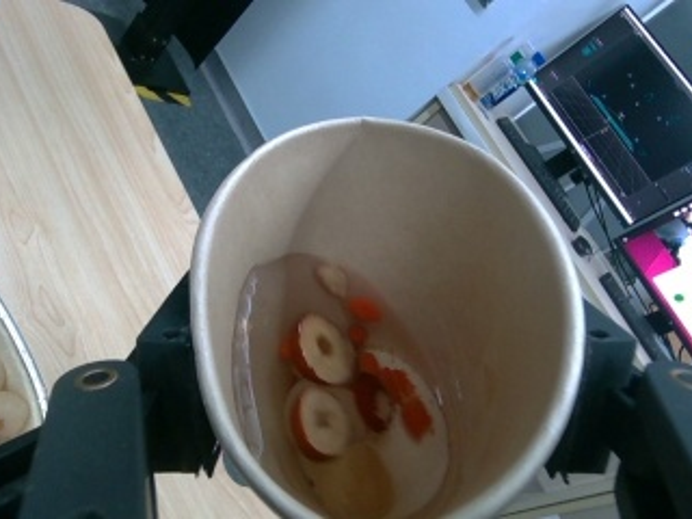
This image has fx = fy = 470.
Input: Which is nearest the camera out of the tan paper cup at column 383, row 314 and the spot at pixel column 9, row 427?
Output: That would be the tan paper cup at column 383, row 314.
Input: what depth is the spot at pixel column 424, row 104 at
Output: That's 139.9 cm.
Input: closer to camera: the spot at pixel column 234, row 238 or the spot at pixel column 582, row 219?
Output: Going with the spot at pixel column 234, row 238.
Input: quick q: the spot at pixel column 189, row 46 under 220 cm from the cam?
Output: yes
